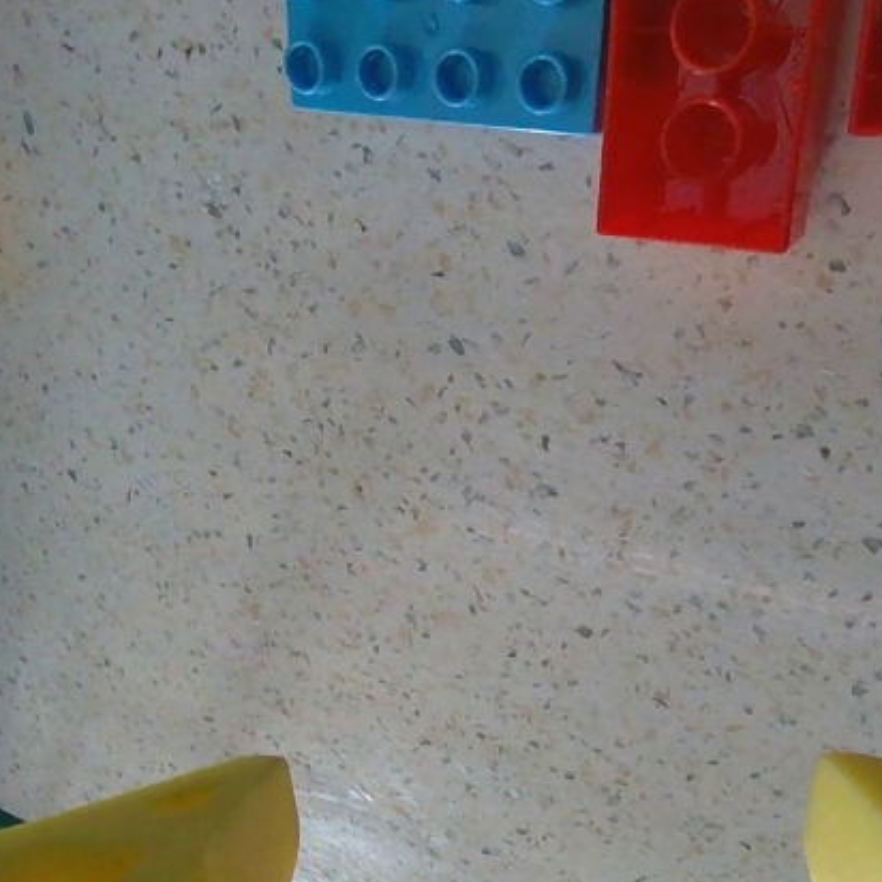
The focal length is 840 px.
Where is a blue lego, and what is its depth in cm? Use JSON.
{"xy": [444, 41], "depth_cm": 14.5}
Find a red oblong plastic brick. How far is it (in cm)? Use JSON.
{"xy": [720, 46], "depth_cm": 12.5}
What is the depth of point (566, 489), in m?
0.190
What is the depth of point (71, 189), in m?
0.221
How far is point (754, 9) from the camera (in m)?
0.120
